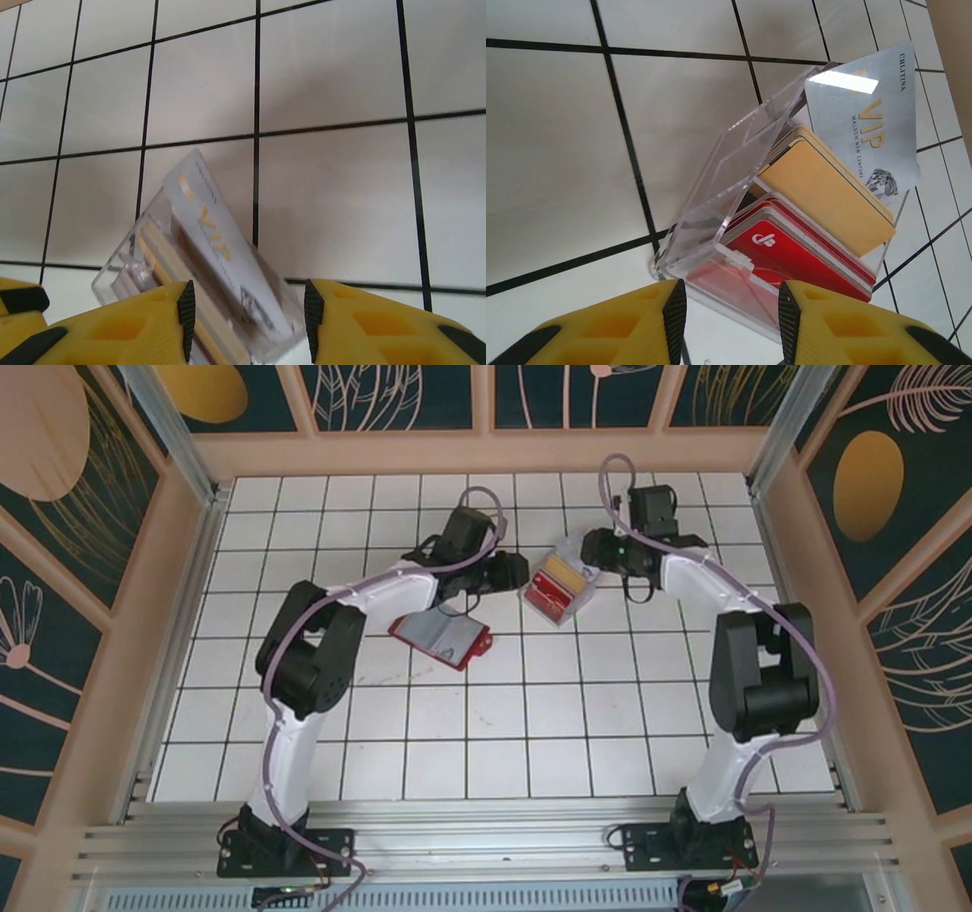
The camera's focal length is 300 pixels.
> Is the target, the box at pixel (145,266), left or right of where the fingers are?
left
> From the tips of the fingers, how far forward along the approach axis is the box at pixel (145,266) in millimetres? Number only.
58
